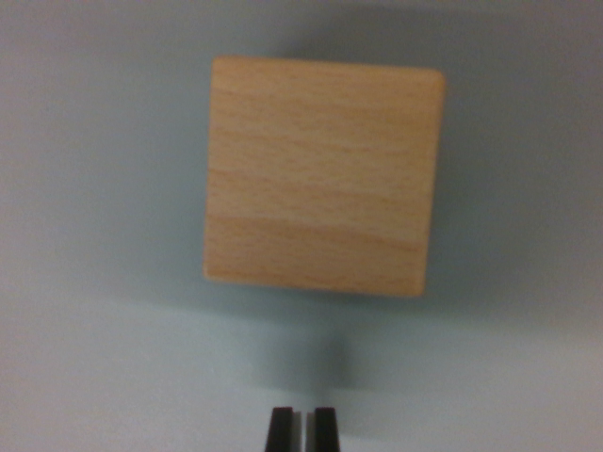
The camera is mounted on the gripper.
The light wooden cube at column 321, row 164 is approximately 4.4cm in width.
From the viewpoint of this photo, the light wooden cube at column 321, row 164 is 11.1cm away.
